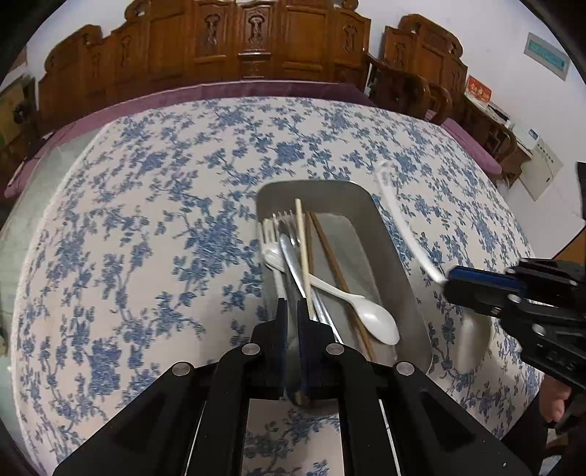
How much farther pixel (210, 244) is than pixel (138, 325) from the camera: 59 millimeters.
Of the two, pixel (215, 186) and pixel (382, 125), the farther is pixel (382, 125).
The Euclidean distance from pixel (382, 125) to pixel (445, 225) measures 316 millimeters.
